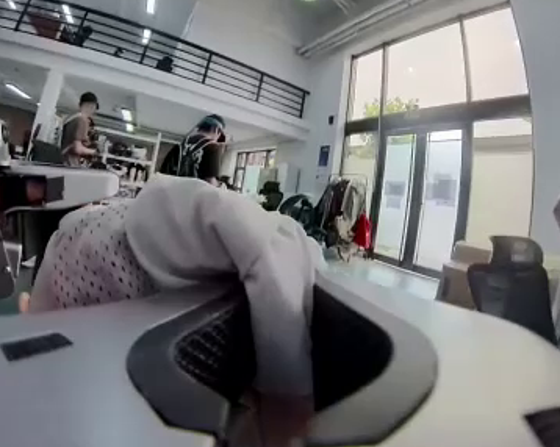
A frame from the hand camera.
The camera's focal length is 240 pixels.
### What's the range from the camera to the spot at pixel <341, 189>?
~4.26 meters

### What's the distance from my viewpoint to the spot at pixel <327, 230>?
~4.63 meters

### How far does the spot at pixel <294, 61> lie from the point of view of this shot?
~5.05 meters

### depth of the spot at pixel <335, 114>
~4.63 meters

